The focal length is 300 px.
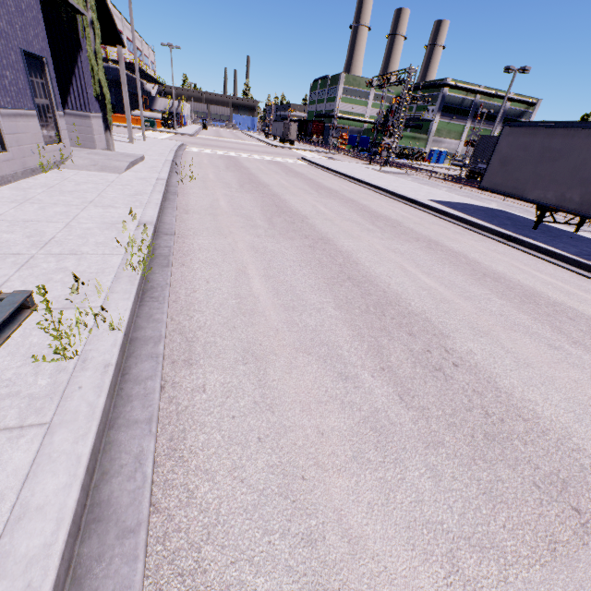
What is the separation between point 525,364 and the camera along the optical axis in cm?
423

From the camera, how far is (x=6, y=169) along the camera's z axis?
25.7 ft

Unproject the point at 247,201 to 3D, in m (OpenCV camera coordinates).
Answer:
(-1.75, -3.44, 10.86)

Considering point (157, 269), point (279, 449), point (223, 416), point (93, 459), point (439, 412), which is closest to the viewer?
point (93, 459)

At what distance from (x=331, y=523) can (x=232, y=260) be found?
4826 millimetres

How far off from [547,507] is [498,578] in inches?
34.7

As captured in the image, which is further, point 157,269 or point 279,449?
point 157,269

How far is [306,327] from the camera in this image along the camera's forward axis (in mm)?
4336

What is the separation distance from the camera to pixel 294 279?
5.69 metres

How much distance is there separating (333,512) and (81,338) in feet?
9.52

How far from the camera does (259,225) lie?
8.45 meters

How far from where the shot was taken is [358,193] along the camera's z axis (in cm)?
1585

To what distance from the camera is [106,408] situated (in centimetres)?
257

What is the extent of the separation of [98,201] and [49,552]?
26.1 ft

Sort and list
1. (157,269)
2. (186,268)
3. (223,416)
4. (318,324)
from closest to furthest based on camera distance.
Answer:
(223,416)
(318,324)
(157,269)
(186,268)

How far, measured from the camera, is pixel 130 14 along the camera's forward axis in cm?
1983

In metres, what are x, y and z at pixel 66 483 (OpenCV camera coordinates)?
(-1.50, 1.23, 1.93)

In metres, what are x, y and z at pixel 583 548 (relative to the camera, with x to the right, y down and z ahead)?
(2.19, 1.93, 2.25)

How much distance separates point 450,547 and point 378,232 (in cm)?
841

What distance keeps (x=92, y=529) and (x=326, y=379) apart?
235 centimetres

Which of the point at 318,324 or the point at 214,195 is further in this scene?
the point at 214,195

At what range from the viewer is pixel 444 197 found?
1697 centimetres

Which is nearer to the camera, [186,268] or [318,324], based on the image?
[318,324]
